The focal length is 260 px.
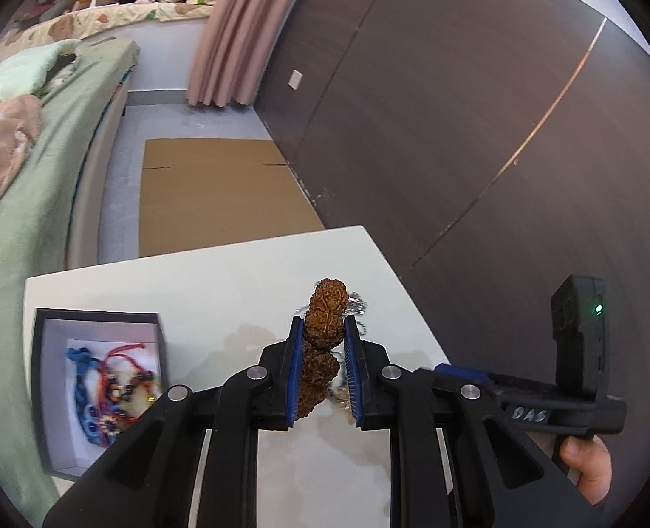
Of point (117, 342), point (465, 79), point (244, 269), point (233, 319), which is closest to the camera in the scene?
point (117, 342)

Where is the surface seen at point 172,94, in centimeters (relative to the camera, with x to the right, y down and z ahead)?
(-91.6, -101.1, 112.3)

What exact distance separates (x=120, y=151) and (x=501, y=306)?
1.498 metres

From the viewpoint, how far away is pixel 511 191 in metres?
0.472

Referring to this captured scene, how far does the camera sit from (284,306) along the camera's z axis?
0.853ft

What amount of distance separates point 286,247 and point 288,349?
21.7 centimetres

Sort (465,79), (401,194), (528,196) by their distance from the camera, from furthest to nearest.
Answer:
(401,194) > (465,79) > (528,196)

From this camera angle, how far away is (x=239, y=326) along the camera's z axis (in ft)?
0.746

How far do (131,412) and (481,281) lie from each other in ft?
2.289

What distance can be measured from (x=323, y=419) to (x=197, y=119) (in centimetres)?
152.7

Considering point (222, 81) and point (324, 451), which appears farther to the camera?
point (222, 81)

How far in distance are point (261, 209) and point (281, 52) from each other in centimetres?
101.3

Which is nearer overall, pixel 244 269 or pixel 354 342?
pixel 354 342

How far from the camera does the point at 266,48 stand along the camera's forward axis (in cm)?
106.9

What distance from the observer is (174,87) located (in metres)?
1.104

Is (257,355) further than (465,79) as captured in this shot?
No

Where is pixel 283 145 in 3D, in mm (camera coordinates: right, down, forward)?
(-213, -605, 1228)

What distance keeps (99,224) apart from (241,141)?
2.717ft

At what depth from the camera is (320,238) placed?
0.335m

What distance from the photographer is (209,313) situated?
0.220 m

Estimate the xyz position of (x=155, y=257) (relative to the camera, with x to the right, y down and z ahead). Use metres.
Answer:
(-0.170, -0.006, 0.223)

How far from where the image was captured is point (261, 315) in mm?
243

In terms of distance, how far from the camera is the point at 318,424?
201 millimetres
